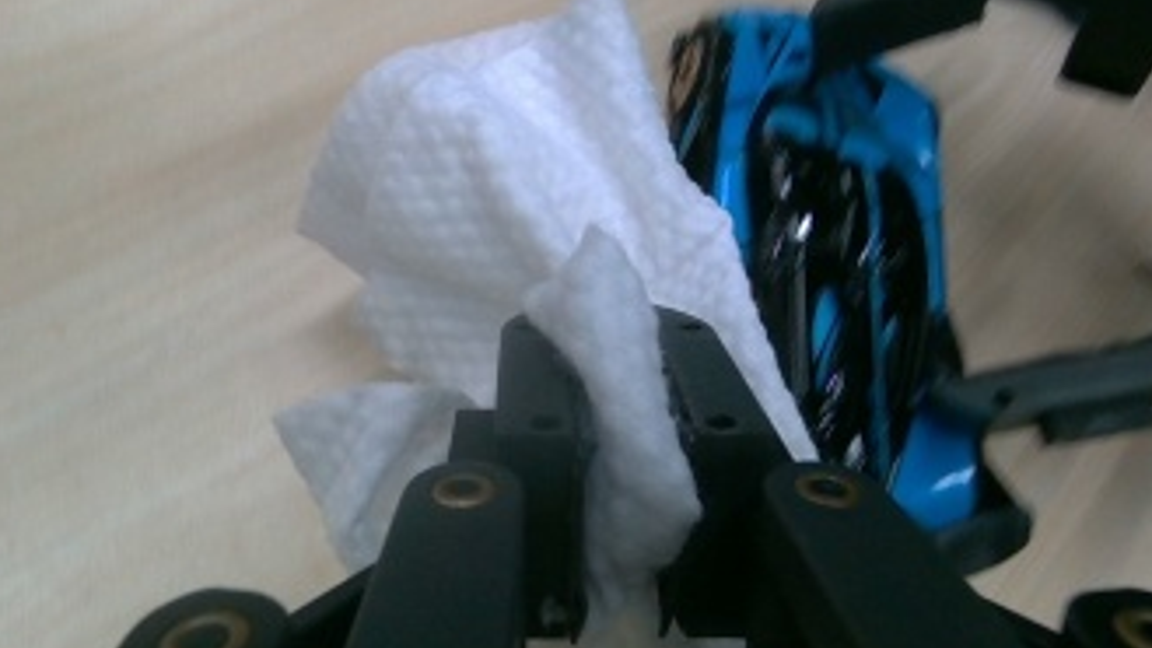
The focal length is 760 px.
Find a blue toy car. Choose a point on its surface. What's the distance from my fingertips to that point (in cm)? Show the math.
Where the fingertips would meet: at (598, 366), depth: about 11.2 cm
Blue toy car: at (810, 152), depth: about 16.7 cm
Ahead = object depth - fingertip depth = 16.7 - 11.2 = 5.5 cm
Right of the fingertips: about 5.2 cm
Down from the fingertips: about -4.4 cm
Distance = sqrt(ahead^2 + right^2 + down^2) = sqrt(5.5^2 + 5.2^2 + (-4.4)^2) = 8.8 cm
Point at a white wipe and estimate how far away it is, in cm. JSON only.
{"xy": [505, 201], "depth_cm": 9.4}
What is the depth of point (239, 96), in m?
0.170
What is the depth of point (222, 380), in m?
0.146
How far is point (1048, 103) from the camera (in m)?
0.251
